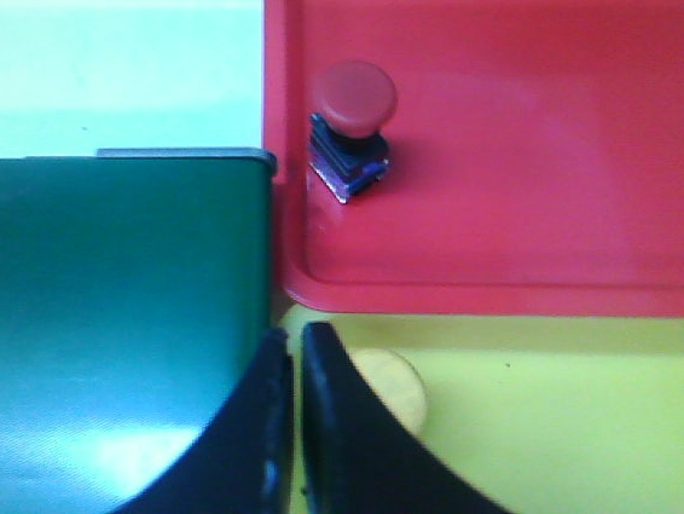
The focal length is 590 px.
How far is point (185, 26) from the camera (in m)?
0.390
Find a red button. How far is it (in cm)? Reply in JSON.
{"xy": [354, 96], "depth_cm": 27.1}
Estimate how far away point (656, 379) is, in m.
0.296
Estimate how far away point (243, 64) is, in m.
0.376
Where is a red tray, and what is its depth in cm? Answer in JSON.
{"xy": [529, 198], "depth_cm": 33.6}
